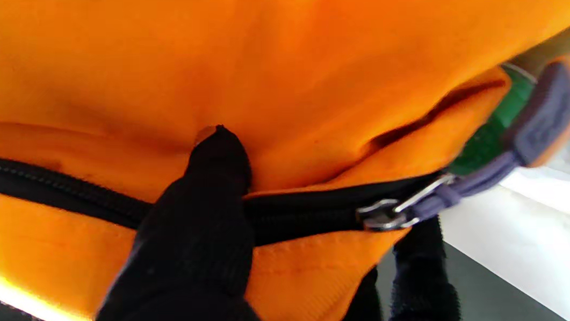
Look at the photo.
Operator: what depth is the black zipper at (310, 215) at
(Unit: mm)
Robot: Somewhere near 91 mm.
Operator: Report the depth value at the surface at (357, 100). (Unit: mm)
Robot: About 97 mm from the camera.
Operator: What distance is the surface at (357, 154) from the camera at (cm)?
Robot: I'd estimate 9.6 cm.
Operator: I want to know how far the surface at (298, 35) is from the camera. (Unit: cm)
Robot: Depth: 10.2 cm.
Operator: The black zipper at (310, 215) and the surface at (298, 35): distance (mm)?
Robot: Close to 61 mm.
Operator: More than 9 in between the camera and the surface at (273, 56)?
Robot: No.
